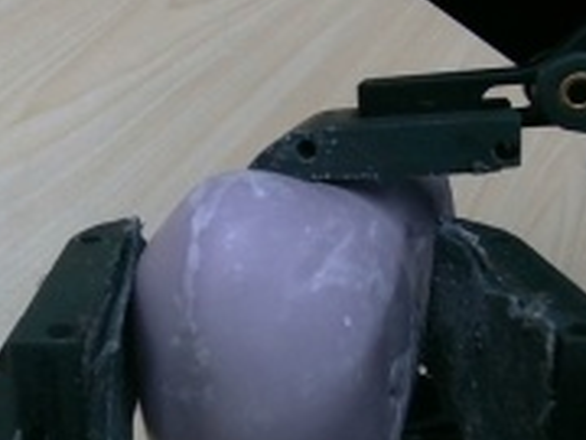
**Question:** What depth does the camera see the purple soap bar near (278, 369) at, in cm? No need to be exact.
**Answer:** approximately 8 cm

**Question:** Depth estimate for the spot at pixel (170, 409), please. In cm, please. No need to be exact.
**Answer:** approximately 8 cm

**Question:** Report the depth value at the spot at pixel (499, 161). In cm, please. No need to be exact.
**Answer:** approximately 10 cm

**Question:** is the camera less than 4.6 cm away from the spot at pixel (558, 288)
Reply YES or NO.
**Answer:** NO

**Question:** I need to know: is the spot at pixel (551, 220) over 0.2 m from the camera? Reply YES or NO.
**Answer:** YES

